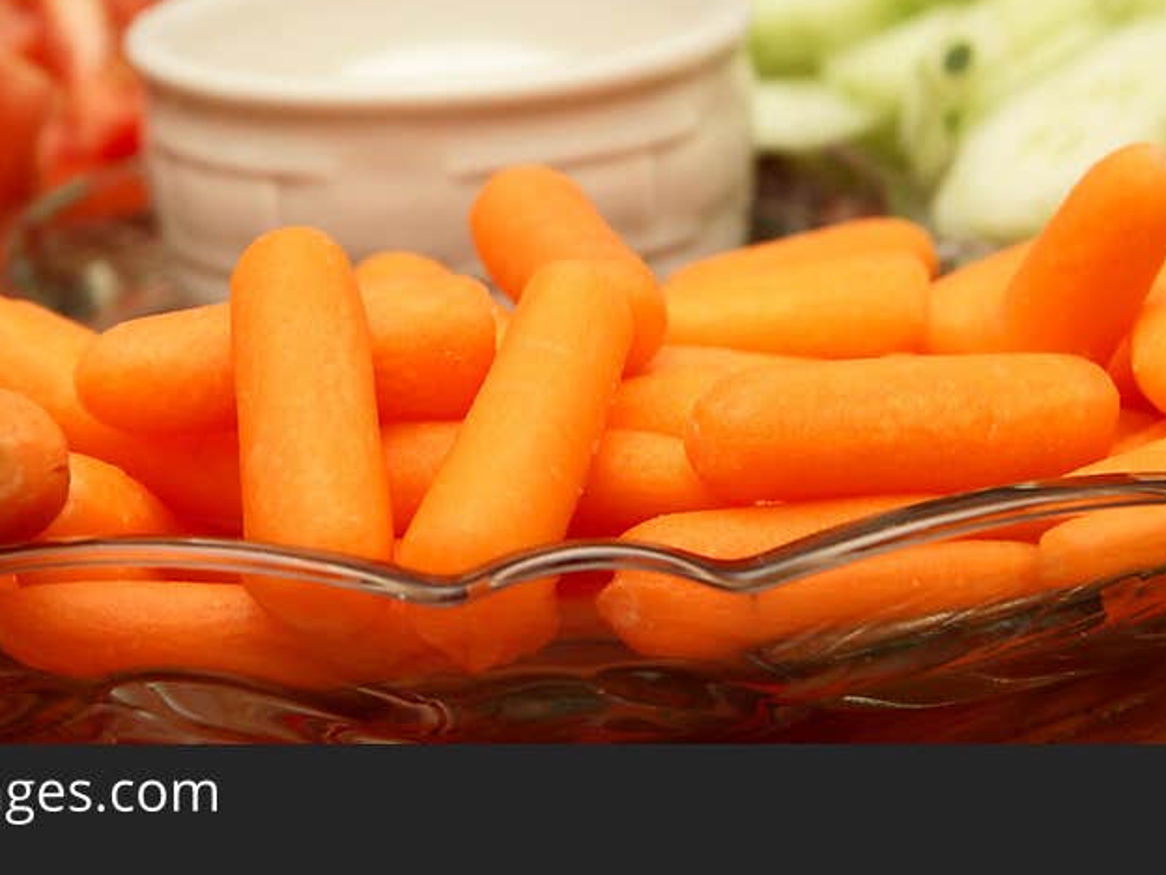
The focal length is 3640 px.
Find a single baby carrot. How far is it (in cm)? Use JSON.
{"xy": [899, 425], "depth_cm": 41.0}
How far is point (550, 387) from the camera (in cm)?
41.2
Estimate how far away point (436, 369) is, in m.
0.423
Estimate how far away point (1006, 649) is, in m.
0.411
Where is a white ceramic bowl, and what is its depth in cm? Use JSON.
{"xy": [441, 100], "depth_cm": 53.2}
